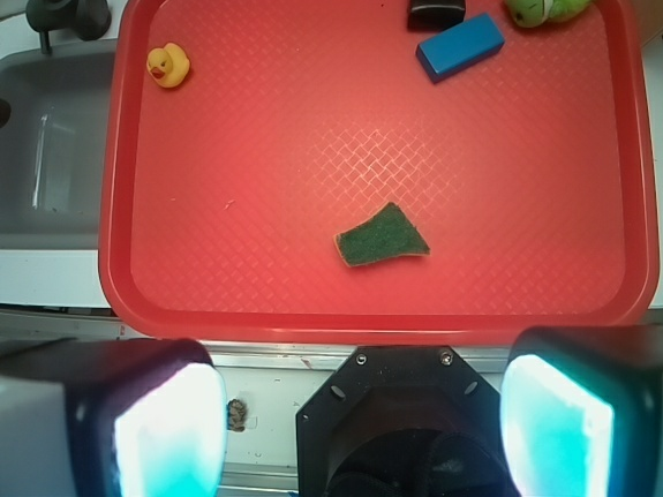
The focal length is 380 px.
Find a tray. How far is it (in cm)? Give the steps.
Location: (288, 140)
Endpoints: (107, 143), (649, 149)
Apparent size = sqrt((649 - 107)^2 + (149 - 143)^2) = 542 px
Actual size: about 43.1 cm
Depth = focal length * actual size / apparent size = 380 * 43.1 / 542 = 30.2 cm
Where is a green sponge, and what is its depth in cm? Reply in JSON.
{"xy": [381, 235], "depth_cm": 26.1}
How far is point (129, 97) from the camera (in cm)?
30.9
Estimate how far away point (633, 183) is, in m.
0.282
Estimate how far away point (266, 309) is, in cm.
29.3
